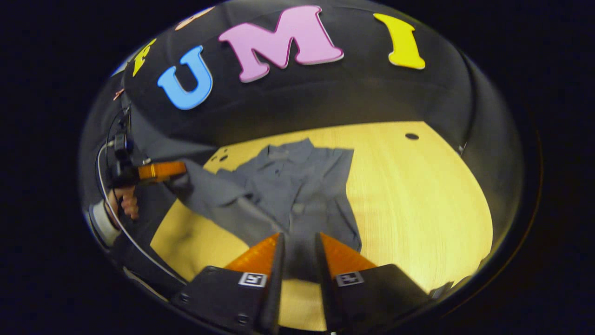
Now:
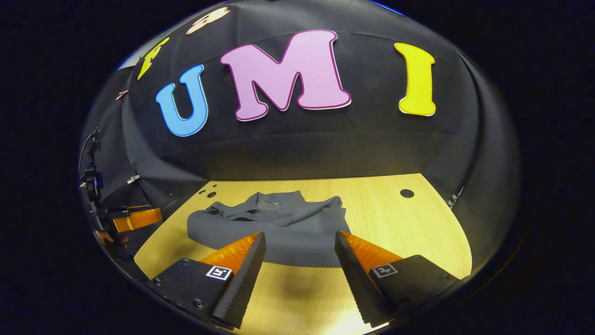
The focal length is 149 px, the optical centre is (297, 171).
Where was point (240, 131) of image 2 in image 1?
[245, 92]
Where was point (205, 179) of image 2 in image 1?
[215, 146]
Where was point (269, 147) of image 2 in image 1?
[275, 102]
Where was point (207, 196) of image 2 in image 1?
[219, 161]
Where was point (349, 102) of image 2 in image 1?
[342, 55]
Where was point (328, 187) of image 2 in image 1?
[335, 132]
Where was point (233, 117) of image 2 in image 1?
[237, 80]
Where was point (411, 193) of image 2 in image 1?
[416, 136]
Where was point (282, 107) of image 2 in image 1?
[282, 65]
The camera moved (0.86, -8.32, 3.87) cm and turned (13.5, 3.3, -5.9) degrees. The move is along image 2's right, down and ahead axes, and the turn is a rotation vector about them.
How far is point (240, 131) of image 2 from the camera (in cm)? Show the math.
Match in image 1: (245, 92)
Lens distortion: too large to triangulate
Depth by eye ≈ 48.1 cm
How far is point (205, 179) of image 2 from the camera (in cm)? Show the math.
Match in image 1: (215, 146)
Lens distortion: too large to triangulate
Depth by eye ≈ 74.4 cm
